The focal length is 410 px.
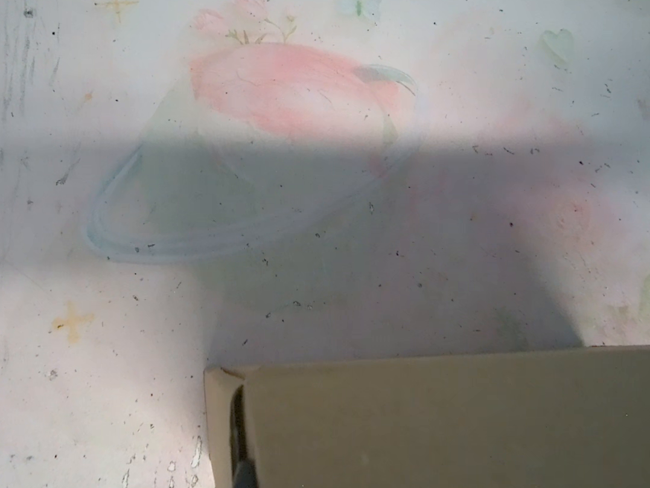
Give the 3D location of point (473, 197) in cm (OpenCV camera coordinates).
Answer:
(11.5, -3.4, 34.9)

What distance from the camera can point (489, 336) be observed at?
1.065 feet

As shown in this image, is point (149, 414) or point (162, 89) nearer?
point (149, 414)

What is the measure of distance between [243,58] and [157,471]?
0.274 m

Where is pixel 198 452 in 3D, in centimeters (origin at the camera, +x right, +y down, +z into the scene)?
(-7.9, 11.9, 24.0)

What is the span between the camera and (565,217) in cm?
37.5

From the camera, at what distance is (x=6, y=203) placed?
231 millimetres

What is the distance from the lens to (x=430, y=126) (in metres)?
0.352

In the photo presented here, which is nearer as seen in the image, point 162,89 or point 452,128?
point 162,89

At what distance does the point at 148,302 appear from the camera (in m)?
0.248

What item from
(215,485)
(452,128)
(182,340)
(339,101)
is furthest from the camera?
(452,128)

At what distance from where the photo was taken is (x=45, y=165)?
0.243 metres

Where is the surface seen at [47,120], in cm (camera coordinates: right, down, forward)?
(-19.0, -7.9, 25.0)

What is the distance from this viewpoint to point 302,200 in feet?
0.981

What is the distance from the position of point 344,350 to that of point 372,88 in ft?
0.644

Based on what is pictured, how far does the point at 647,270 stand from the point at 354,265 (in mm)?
260

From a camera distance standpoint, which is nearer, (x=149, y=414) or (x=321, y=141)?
(x=149, y=414)

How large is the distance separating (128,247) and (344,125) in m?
0.184

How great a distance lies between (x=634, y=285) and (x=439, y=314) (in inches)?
7.13

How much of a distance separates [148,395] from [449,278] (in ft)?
0.745

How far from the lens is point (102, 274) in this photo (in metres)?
0.242

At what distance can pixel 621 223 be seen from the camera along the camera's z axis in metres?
0.393

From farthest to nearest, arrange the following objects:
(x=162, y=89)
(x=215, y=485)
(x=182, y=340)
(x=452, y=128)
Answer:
(x=452, y=128), (x=162, y=89), (x=182, y=340), (x=215, y=485)
